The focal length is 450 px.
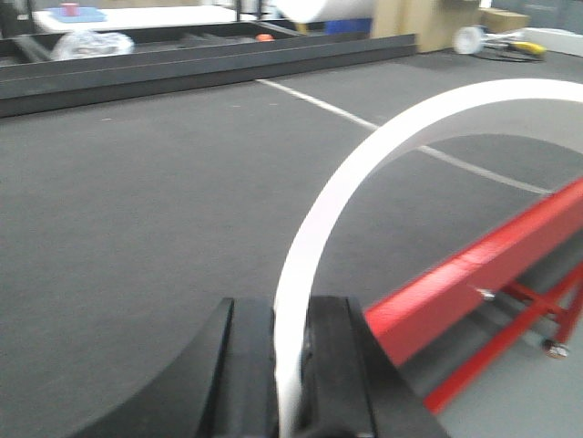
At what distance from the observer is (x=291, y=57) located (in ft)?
4.488

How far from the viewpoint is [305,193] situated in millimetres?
774

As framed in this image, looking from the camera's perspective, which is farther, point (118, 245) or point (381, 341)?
point (118, 245)

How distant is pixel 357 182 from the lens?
0.415ft

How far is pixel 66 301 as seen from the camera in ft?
1.669

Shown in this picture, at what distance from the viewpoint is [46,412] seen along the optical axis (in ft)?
1.296

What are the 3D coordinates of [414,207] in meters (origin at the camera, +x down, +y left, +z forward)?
(0.016, -0.218, 0.736)

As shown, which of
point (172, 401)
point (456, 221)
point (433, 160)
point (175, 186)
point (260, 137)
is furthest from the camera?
point (260, 137)

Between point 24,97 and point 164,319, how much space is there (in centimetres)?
71.8

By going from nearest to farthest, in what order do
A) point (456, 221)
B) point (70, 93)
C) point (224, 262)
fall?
point (224, 262), point (456, 221), point (70, 93)

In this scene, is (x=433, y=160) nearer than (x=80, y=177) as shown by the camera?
No

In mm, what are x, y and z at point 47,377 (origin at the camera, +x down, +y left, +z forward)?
(166, 216, 419)

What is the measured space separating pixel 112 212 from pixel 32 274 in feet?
0.534

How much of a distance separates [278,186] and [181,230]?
205 millimetres

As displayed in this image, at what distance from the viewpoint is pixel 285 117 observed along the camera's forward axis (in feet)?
3.563

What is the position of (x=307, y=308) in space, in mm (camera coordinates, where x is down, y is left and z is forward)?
(28, -7, 114)

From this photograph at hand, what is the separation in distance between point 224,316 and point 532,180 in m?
0.878

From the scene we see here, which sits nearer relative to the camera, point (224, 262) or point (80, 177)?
point (224, 262)

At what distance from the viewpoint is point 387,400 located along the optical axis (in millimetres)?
81

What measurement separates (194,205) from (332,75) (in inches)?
33.97

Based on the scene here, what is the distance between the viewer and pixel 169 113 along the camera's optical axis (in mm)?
1077

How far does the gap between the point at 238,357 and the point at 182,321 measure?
419mm

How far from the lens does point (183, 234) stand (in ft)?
2.107
